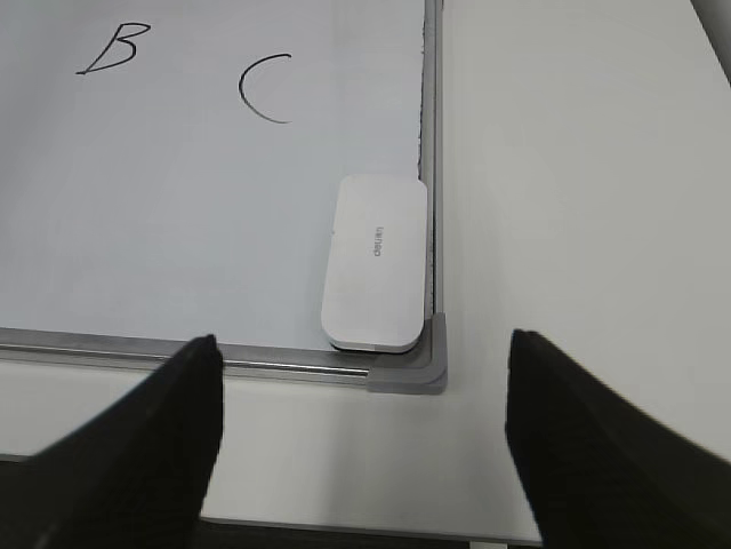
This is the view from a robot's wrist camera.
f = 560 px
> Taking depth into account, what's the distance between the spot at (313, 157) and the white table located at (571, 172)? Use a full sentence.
The spot at (313, 157) and the white table located at (571, 172) sit about 19.9 cm from each other.
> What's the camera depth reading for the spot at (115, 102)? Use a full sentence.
The distance between the lens and the spot at (115, 102) is 47.6 cm.
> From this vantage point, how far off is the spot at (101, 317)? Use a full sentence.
As far as I can tell, the spot at (101, 317) is 35.7 cm from the camera.
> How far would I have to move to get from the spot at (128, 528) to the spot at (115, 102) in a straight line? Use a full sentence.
The estimated distance from the spot at (115, 102) to the spot at (128, 528) is 46.9 cm.
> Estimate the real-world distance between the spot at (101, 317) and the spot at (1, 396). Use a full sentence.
The straight-line distance between the spot at (101, 317) and the spot at (1, 396) is 6.8 cm.
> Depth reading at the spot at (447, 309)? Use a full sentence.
The depth of the spot at (447, 309) is 36.2 cm.
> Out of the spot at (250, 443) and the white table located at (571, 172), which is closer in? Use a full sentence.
The spot at (250, 443) and the white table located at (571, 172) differ in depth, and the closer of them is the spot at (250, 443).
